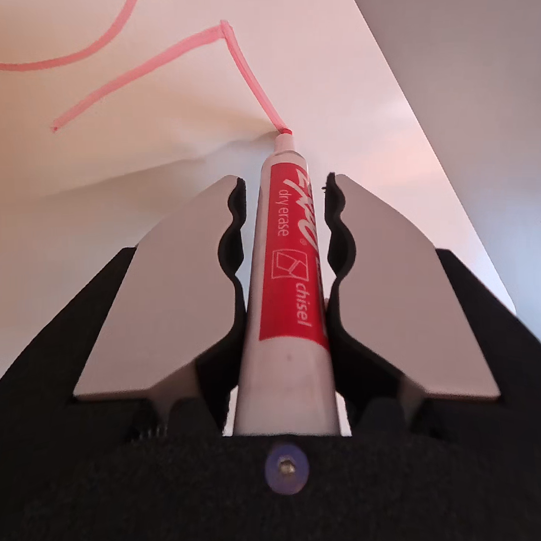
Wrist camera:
* **camera range to the point at (x=16, y=279):** 17.2 cm
* **the point at (x=316, y=263) compared to the point at (x=516, y=264), nearer:** The point at (x=316, y=263)
* **3D distance between the point at (x=516, y=264) and the point at (x=65, y=77):** 21.8 cm
* **depth at the point at (x=65, y=77):** 13.5 cm
